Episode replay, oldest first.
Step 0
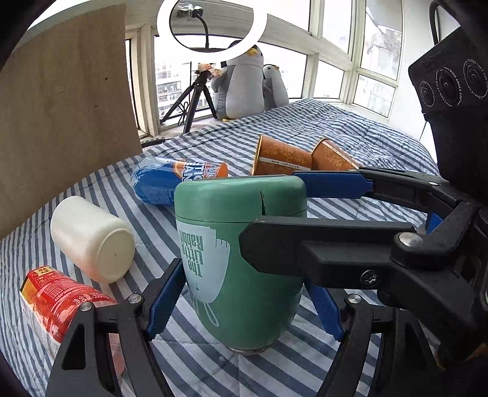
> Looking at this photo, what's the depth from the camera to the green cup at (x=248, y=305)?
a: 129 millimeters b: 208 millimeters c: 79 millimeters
c
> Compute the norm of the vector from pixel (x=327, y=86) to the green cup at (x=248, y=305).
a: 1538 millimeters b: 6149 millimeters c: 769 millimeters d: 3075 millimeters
a
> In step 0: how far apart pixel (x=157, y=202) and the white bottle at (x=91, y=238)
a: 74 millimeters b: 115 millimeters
b
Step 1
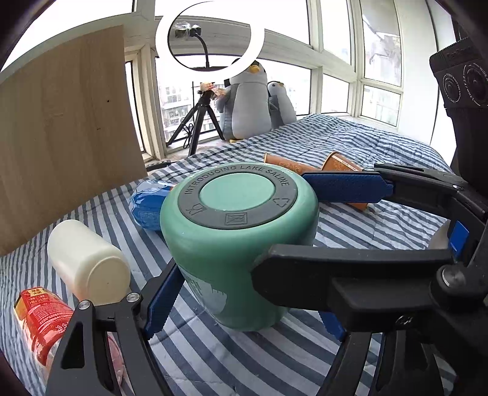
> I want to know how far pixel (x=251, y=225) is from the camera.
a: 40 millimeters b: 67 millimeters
b
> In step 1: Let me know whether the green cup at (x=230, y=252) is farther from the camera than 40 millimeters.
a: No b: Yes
b
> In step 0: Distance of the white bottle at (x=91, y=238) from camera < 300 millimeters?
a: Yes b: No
a
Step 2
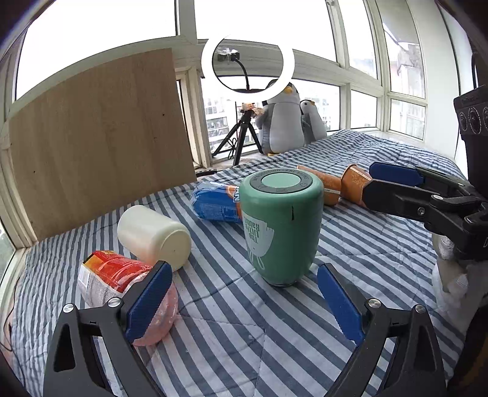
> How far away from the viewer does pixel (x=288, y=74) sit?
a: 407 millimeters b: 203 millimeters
a
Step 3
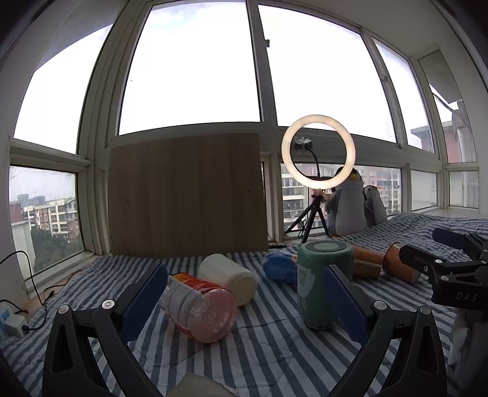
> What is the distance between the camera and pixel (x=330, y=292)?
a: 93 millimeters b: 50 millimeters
a
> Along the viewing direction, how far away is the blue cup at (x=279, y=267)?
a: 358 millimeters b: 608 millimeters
a
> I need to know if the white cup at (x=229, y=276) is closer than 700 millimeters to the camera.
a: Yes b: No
a
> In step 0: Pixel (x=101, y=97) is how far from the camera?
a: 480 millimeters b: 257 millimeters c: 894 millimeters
b
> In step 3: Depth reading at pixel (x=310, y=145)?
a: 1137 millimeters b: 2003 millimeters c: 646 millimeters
c
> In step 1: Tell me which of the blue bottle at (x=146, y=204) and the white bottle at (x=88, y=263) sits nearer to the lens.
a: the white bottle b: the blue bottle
a
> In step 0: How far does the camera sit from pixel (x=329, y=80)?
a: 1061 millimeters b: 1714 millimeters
a
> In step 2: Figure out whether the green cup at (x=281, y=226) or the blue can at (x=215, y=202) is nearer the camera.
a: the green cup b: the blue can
a
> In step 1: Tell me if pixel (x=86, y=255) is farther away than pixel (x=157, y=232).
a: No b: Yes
a
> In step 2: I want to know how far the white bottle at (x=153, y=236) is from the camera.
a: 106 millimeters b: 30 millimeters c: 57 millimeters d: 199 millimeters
d
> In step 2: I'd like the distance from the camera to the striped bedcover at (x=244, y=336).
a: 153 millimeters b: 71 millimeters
a
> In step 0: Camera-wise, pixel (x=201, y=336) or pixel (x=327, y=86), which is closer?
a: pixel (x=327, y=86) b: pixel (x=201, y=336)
b
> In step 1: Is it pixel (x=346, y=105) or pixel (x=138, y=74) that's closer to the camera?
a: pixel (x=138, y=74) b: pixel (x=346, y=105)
a
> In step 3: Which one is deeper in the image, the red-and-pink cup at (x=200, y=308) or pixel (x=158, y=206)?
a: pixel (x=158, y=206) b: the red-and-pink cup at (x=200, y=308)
a
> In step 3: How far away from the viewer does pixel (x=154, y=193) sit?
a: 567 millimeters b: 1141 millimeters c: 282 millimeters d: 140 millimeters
a
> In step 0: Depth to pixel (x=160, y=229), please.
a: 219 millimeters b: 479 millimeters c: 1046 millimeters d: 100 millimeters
a
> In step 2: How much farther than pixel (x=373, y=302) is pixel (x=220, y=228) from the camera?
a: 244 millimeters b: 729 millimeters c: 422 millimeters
a
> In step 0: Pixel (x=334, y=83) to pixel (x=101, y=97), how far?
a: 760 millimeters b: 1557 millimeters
b
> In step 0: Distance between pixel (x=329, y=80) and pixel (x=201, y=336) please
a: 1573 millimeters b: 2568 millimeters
a
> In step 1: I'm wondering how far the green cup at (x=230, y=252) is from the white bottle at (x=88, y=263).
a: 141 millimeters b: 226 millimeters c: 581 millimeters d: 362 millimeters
a
